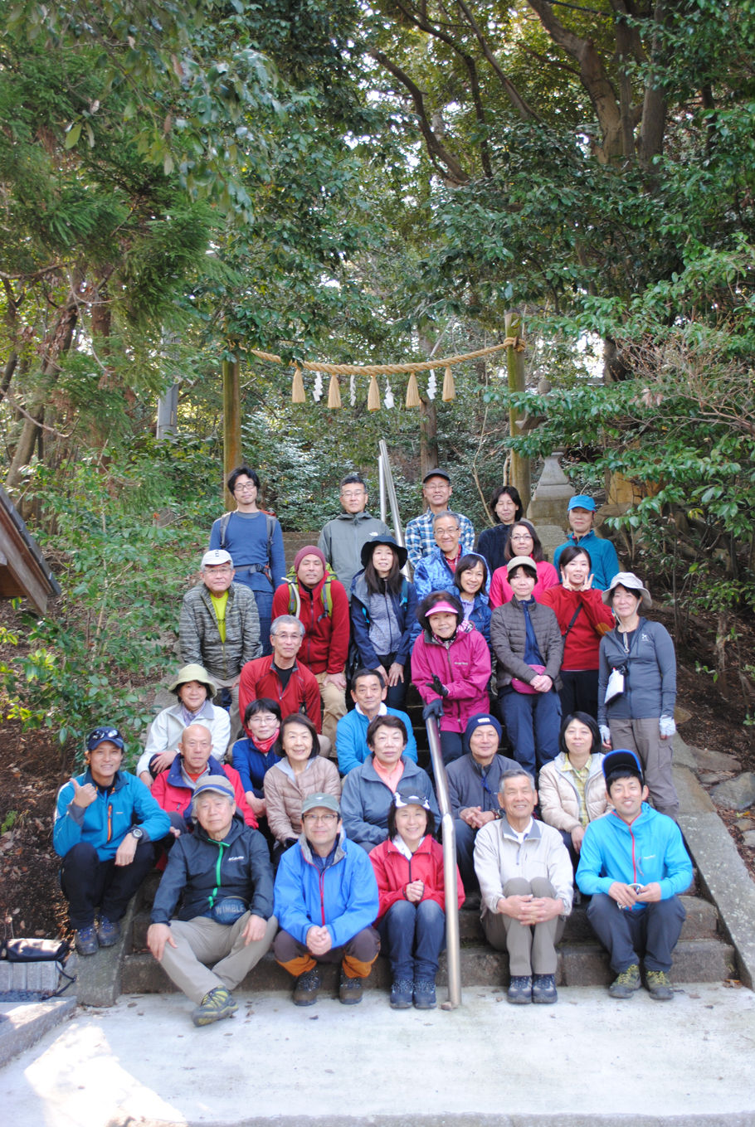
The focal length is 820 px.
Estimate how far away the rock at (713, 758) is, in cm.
588.7
